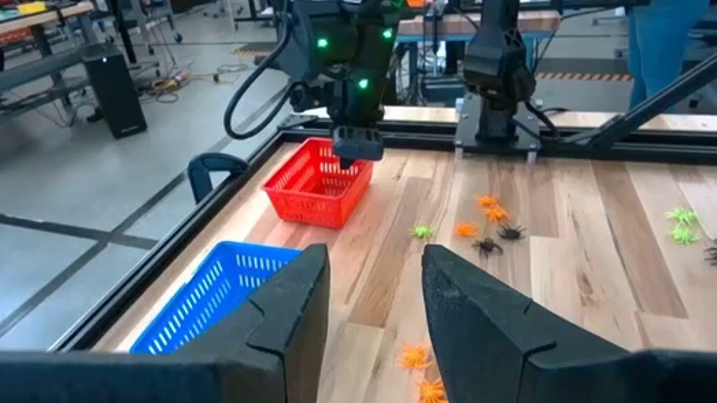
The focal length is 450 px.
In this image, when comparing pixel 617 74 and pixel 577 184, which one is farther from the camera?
pixel 617 74

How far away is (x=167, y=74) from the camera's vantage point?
4.29 metres

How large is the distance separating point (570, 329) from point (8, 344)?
205.1 centimetres

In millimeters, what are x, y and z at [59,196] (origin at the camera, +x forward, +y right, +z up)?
(2485, -1734, 28)

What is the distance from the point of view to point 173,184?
98.75 inches

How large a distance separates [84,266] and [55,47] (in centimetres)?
256.4

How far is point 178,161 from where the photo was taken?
2.77 meters

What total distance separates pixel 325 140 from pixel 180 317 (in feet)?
1.14

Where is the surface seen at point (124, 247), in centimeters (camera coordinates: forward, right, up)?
(202.0, -109.2, -21.3)

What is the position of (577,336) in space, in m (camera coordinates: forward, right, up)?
(0.066, 0.032, -0.020)

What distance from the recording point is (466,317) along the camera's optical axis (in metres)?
0.08

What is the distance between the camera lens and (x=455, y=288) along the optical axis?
0.08 metres

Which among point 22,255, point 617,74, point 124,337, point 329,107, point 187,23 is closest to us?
point 124,337

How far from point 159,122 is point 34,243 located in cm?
148.9

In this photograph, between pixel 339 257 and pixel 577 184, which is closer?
pixel 339 257

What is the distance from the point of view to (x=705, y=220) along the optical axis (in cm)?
53.0

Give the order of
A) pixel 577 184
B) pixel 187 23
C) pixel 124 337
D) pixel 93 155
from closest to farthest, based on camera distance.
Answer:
1. pixel 124 337
2. pixel 577 184
3. pixel 93 155
4. pixel 187 23

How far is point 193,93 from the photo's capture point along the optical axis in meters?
3.86

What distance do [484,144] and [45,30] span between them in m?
4.08

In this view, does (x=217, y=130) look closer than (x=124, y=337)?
No

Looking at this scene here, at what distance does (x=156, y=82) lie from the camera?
3962 mm

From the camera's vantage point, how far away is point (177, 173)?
8.608ft

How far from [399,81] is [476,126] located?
213.3 centimetres
